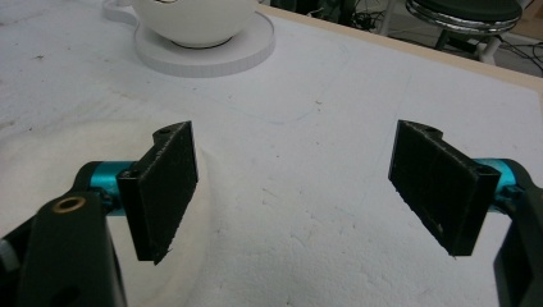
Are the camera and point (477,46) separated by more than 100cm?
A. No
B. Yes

B

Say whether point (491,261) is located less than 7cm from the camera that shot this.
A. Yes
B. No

B

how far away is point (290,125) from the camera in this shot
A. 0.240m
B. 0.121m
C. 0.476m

A

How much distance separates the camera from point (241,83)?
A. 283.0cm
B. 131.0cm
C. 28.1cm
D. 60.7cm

C

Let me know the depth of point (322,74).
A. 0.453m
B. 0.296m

B

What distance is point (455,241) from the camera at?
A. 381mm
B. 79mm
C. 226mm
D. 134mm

B

